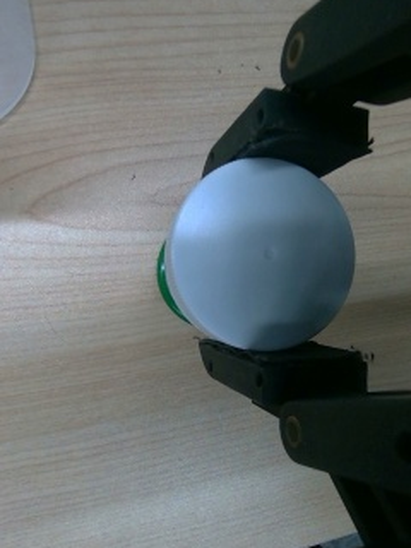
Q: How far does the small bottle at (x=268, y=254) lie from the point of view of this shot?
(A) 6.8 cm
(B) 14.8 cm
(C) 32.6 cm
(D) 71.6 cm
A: (A)
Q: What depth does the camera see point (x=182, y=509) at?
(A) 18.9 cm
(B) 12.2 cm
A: (B)
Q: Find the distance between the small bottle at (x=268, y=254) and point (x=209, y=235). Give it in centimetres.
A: 1.1 cm
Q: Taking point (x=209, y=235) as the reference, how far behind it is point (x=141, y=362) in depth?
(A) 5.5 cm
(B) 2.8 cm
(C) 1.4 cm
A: (A)
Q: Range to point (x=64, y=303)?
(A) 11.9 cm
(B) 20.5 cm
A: (A)
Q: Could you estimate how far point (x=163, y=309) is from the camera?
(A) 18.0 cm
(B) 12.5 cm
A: (B)
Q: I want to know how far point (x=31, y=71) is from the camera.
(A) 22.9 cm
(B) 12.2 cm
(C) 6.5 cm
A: (B)
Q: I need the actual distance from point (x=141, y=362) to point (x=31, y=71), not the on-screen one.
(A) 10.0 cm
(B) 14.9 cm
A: (A)
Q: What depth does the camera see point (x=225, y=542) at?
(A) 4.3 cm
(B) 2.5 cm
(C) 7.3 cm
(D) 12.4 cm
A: (D)
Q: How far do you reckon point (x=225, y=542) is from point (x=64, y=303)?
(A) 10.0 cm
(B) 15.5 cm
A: (A)
